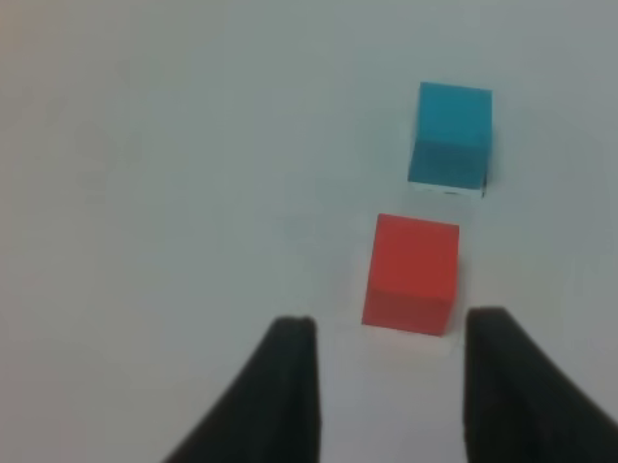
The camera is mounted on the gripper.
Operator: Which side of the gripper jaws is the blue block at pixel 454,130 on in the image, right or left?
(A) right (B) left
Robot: (A)
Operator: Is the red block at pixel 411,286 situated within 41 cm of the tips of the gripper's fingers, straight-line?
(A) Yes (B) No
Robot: (A)
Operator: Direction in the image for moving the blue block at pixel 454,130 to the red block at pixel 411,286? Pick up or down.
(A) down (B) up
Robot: (A)
